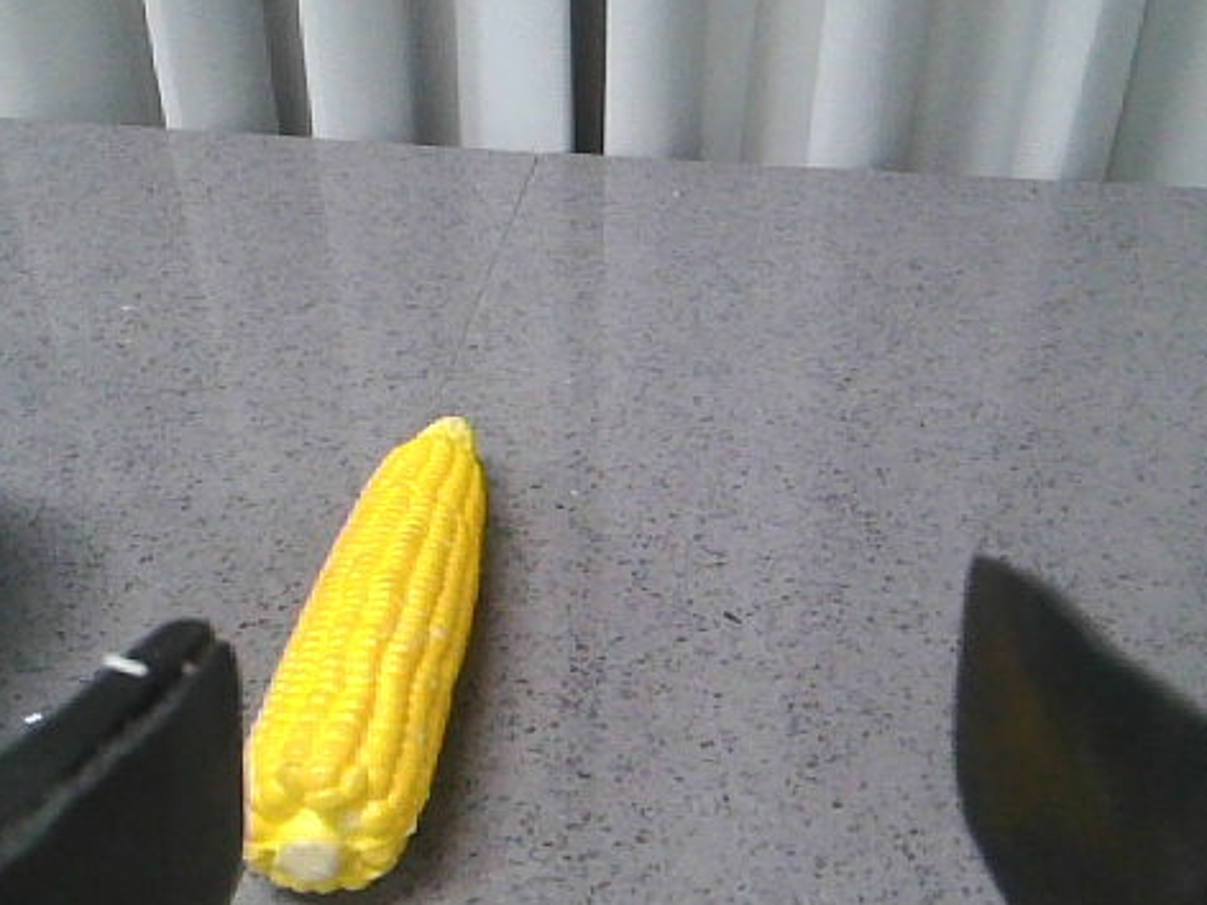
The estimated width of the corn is 4.7 cm.
